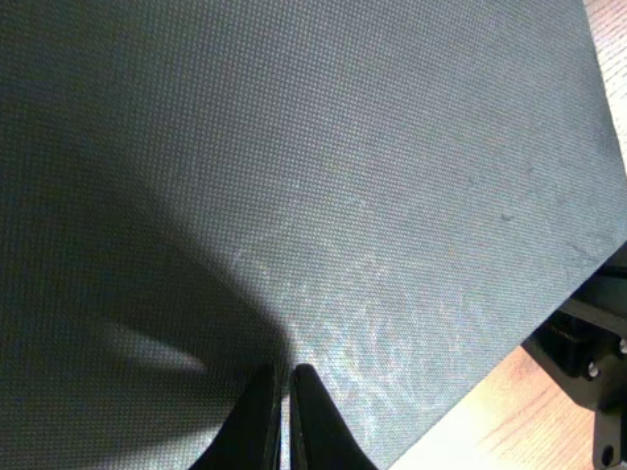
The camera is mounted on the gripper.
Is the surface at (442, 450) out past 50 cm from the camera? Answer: No
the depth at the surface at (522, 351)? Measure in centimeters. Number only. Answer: 29
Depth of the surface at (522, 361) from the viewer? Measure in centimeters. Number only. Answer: 29
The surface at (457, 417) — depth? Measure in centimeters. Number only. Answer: 27
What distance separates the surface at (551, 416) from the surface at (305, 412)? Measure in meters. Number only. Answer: 0.32
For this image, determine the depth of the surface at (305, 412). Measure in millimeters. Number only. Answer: 70
